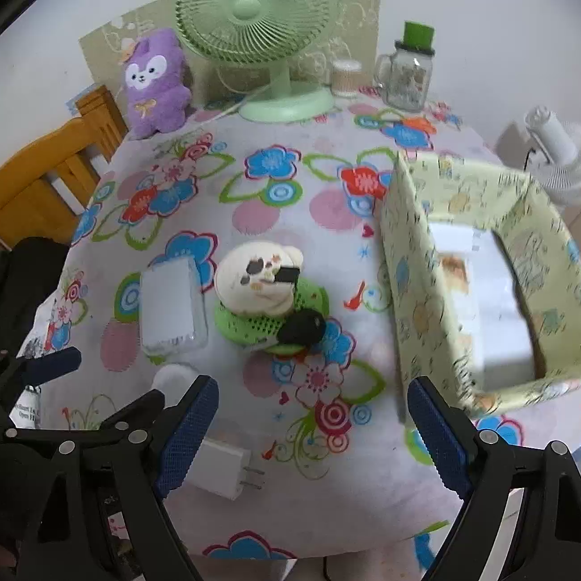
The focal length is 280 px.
Input: Was the camera aimed too far left to have the yellow cartoon-print box @ column 488, row 291 centred?
(A) no (B) yes
Output: (B)
Input: Would the centre of the photo get closer to the white power bank if the white power bank were nudged slightly rightward?
(A) no (B) yes
Output: (B)
Input: Scanning the photo bottom row first and moving up, which gets encountered later, the cream panda-face gadget or the white plug adapter?
(A) the white plug adapter (B) the cream panda-face gadget
Output: (B)
Input: Suppose the planner flips the frame vertically. Which side, right or left, holds the white power bank?
(A) left (B) right
Output: (A)
